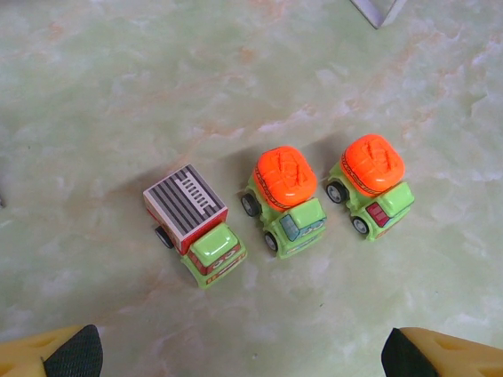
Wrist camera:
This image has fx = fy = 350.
If the orange-topped car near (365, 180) were pushed sideways toward the image's nearest edge, would it go right or left?
A) left
B) right

B

To guard the truck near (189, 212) against a sideways collision with the orange-topped car, on which side of the truck should a bumper go, left or right?
A) left
B) right

B

